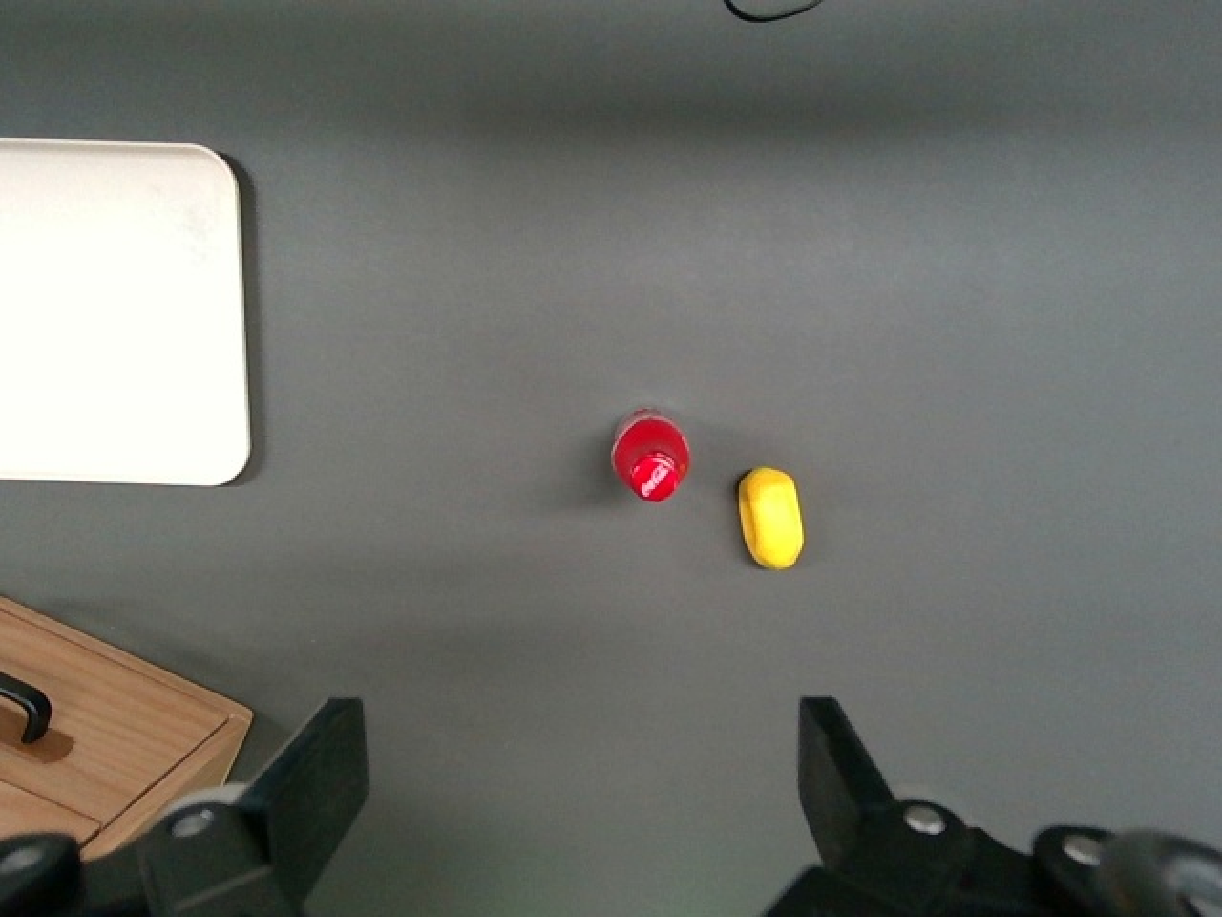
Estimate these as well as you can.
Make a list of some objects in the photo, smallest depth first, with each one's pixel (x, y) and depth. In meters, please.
1. red bottle: [650, 455], 0.426 m
2. wooden drawer box: [128, 736], 0.546 m
3. yellow object: [768, 499], 0.563 m
4. white tray: [123, 323], 0.585 m

